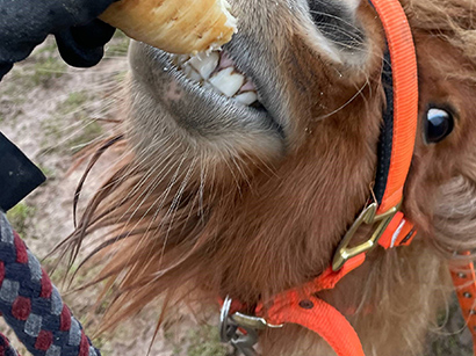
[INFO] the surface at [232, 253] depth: 18.7 inches
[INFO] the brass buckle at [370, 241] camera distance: 19.5 inches
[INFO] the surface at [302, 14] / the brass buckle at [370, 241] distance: 6.2 inches
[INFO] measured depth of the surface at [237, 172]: 17.1 inches
